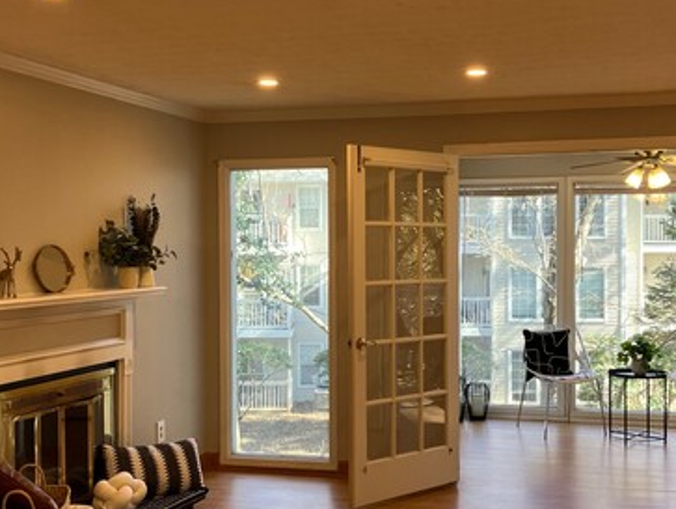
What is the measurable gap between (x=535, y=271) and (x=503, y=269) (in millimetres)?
285

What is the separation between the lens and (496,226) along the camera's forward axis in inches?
324

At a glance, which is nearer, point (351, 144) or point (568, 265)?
point (351, 144)

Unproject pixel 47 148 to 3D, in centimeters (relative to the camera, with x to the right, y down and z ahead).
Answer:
(-144, -52, 465)

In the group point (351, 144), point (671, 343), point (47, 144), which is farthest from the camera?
point (671, 343)

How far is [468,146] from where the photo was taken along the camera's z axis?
18.8ft

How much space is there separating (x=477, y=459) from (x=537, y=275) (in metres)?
2.26

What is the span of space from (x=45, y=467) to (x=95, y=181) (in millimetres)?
1516

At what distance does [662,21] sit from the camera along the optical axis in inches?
142

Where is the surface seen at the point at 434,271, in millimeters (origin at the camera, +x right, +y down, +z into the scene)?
(590, 103, 5545)

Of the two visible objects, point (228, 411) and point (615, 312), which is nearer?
point (228, 411)

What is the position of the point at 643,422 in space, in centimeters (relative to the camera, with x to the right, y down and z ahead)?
(265, 145, 779)

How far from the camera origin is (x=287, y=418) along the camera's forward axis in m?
6.18

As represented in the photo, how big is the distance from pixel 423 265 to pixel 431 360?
0.59 m

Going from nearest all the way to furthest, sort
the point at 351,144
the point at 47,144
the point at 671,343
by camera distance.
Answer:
the point at 47,144, the point at 351,144, the point at 671,343

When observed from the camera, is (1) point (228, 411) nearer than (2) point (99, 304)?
No

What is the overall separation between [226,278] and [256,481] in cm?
136

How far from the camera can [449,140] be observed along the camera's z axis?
19.0 feet

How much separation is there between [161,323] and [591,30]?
3.17 meters

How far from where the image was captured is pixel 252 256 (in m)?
6.26

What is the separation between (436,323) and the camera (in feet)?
18.3

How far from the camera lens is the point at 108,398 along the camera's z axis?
508 cm

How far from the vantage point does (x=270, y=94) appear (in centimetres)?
545
